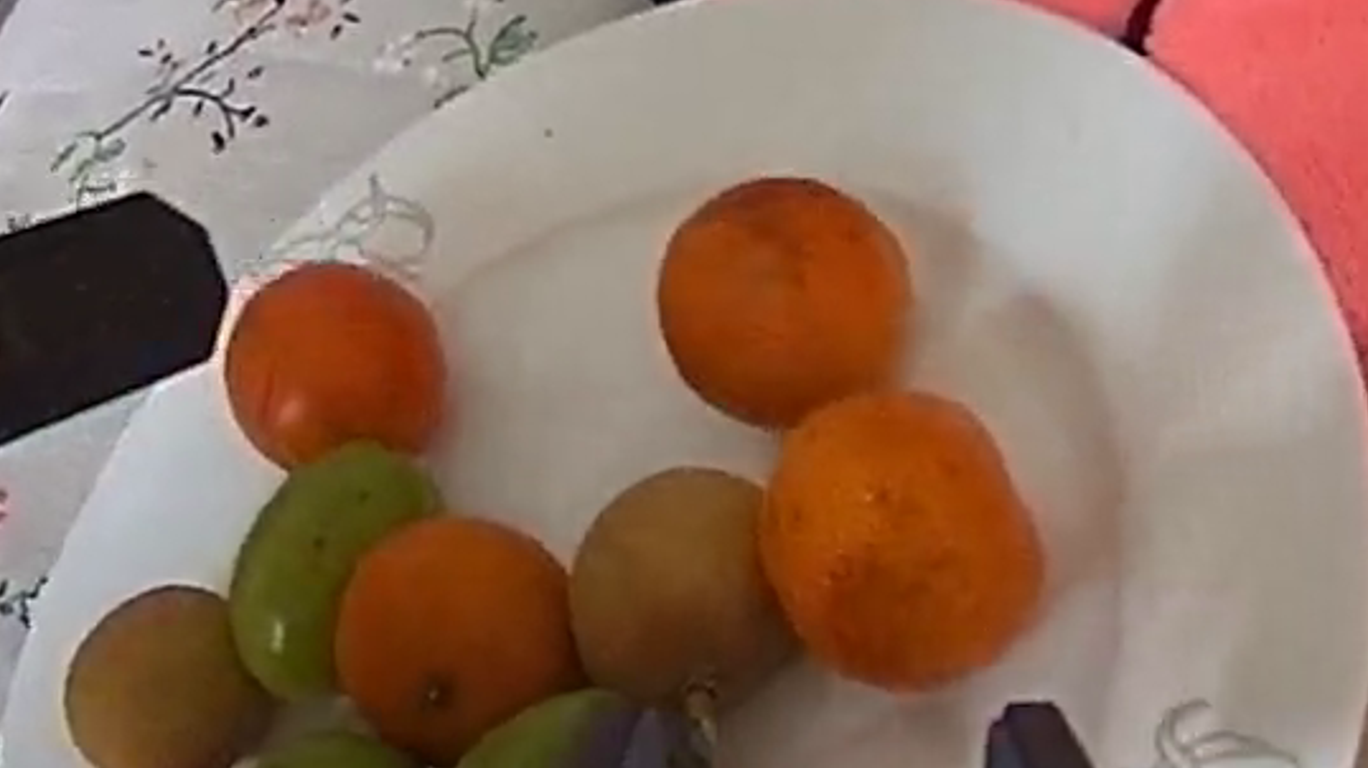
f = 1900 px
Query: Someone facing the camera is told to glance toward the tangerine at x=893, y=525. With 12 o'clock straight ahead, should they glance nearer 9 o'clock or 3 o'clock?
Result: 9 o'clock
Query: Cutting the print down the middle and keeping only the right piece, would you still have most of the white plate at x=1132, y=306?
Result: yes
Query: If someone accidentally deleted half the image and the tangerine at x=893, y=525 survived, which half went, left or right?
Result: left
